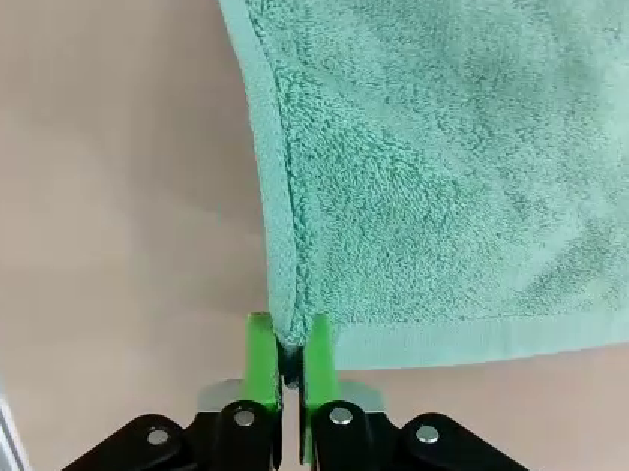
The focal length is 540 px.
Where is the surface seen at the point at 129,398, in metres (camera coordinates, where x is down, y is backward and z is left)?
(0.074, -0.227, 0.081)

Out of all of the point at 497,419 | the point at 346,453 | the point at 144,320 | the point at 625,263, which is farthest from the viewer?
the point at 497,419

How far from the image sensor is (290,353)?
0.139 metres

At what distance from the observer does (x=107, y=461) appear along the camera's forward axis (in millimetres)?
91

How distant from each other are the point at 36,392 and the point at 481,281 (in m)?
0.199

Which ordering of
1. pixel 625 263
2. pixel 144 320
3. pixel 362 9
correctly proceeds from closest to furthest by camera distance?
1. pixel 362 9
2. pixel 625 263
3. pixel 144 320

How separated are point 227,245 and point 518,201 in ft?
0.338

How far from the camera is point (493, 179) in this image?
6.52 inches

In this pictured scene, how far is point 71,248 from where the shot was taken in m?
0.194

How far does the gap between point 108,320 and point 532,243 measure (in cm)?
16.3

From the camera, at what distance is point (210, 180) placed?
18.7 centimetres

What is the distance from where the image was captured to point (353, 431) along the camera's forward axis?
102 mm

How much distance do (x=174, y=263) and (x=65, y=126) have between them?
0.065 metres

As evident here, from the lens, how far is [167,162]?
18.3cm

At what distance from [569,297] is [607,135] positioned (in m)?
0.063

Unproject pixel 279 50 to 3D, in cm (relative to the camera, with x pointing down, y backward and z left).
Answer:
(-5.1, -14.6, 0.9)

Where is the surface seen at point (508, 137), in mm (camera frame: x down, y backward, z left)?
(-30, -161, -61)

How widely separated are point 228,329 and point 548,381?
0.501 feet

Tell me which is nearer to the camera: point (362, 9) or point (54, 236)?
point (362, 9)

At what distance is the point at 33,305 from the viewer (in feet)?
0.671

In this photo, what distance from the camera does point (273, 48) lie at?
0.477ft

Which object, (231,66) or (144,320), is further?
(144,320)

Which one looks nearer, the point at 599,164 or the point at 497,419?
the point at 599,164
